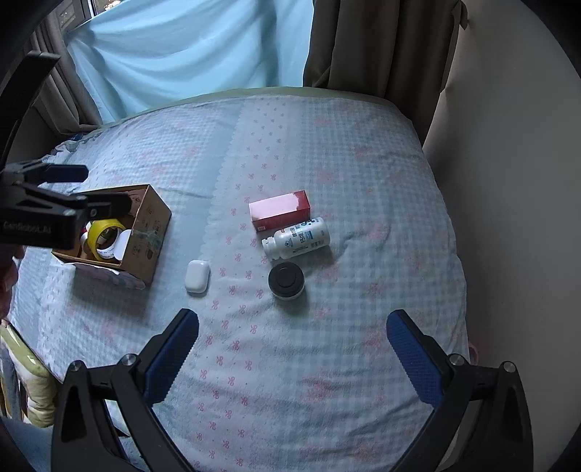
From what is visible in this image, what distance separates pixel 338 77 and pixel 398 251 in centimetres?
61.4

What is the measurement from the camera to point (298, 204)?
1.207ft

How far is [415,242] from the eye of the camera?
0.363 metres

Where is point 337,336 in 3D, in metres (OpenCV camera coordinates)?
(0.071, 0.130, 0.309)

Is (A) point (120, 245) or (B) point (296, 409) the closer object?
(B) point (296, 409)

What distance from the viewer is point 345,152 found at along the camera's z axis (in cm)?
46.1

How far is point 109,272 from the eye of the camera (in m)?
0.305

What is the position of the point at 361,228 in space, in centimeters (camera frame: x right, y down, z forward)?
(12.5, -3.6, 38.2)

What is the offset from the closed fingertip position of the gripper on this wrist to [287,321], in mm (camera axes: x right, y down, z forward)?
(-6, 74, 197)

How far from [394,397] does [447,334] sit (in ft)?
0.466

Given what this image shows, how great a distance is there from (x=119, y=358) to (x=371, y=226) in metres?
0.543

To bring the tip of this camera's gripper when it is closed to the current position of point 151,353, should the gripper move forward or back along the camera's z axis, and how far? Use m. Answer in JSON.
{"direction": "back", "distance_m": 0.059}

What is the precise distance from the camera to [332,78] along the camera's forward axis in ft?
1.900

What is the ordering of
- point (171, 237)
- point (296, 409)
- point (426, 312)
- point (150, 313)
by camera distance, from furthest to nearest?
point (171, 237) → point (150, 313) → point (426, 312) → point (296, 409)

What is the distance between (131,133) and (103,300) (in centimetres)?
60.6

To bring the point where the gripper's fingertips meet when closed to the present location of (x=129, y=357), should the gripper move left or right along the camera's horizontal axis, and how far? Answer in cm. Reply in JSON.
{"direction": "left", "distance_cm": 6.6}

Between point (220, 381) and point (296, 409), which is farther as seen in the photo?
point (220, 381)

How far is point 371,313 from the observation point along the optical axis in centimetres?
32.0

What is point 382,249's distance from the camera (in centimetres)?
36.2

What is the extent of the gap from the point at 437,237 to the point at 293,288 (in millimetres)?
299

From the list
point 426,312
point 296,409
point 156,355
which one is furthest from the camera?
point 426,312

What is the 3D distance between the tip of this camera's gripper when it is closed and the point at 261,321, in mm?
219

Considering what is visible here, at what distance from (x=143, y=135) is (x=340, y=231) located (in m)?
0.701

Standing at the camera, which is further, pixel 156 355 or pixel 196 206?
pixel 196 206

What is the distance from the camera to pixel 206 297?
34.9 cm

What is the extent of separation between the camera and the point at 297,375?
286 millimetres

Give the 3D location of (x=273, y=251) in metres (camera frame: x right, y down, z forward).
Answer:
(-0.026, 0.005, 0.344)
